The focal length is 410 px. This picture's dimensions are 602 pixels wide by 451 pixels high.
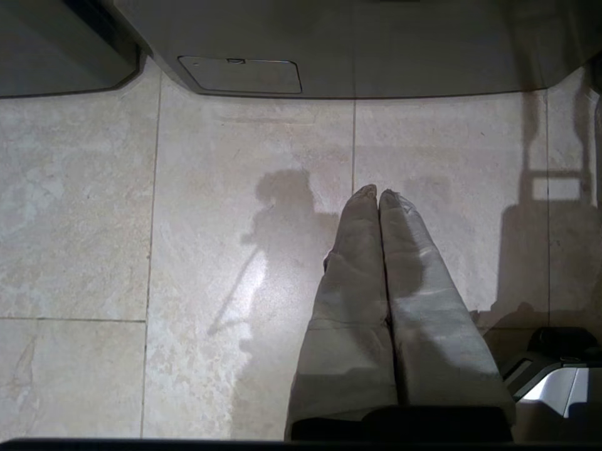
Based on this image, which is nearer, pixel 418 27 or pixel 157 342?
pixel 418 27

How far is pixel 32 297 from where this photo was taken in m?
0.727

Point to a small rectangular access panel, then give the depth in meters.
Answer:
[239, 75], 0.613 meters

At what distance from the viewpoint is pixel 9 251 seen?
73.1cm

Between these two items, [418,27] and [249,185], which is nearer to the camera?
[418,27]

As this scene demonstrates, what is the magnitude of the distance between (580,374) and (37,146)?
85.0cm

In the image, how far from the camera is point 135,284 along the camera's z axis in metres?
0.707

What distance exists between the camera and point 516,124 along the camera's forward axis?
67.0cm

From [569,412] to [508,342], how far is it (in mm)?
238

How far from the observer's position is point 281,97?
69.6 centimetres

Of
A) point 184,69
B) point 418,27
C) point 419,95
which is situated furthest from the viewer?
point 419,95

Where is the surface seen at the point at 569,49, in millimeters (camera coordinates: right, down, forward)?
(359, -236, 520)

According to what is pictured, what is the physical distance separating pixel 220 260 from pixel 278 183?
160 mm

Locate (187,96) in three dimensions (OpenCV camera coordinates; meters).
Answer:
(-0.190, -0.219, 0.720)

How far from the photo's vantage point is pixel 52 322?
0.723 metres

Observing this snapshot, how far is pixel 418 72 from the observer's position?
22.91 inches

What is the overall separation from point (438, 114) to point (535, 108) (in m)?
0.167

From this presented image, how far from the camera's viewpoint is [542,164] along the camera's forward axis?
0.660m
